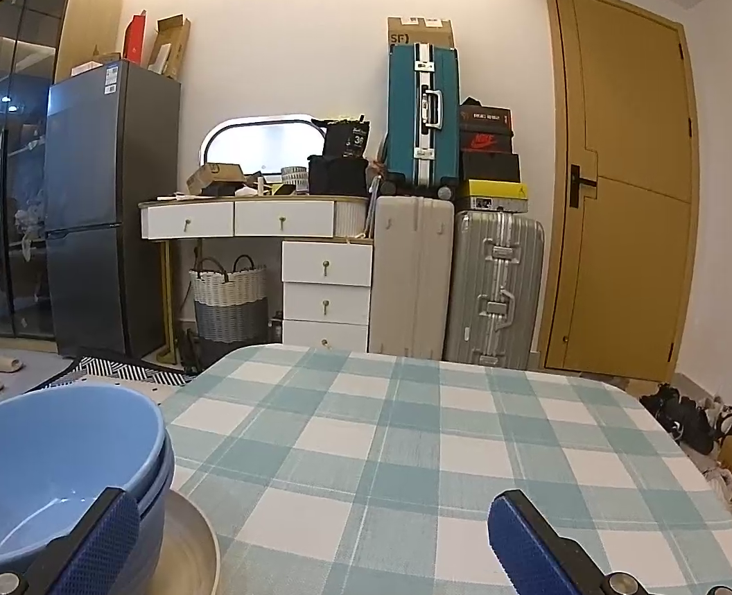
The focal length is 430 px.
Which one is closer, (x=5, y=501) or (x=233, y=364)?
(x=5, y=501)

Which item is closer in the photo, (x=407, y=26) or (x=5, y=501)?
(x=5, y=501)

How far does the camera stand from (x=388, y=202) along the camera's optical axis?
5.607 feet

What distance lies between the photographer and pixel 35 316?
2042mm

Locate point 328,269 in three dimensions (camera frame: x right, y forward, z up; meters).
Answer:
(-0.154, 1.803, 0.120)

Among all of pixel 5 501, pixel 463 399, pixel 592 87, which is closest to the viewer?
pixel 5 501

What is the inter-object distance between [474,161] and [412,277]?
2.064 feet

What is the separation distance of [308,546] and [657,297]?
106.89 inches

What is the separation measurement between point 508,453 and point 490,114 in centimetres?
178.9

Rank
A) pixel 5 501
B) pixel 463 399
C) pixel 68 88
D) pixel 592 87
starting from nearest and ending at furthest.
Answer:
pixel 5 501
pixel 463 399
pixel 68 88
pixel 592 87

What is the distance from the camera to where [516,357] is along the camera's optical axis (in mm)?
1780

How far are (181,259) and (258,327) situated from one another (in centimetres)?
58.8

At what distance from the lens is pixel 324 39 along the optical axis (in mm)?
2085

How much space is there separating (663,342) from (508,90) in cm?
177.7

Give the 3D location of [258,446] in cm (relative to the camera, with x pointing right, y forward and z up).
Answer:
(-12.0, 44.5, -16.5)

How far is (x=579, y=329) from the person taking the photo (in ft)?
7.652

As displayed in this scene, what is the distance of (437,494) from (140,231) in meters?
2.044

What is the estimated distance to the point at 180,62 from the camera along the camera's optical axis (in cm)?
213.7

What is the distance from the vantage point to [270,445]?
0.452 meters

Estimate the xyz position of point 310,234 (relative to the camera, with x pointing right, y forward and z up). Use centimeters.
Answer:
(-22.8, 177.1, 26.9)

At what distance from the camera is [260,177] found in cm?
189.1

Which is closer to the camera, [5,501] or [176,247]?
[5,501]

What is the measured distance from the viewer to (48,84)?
173.7cm
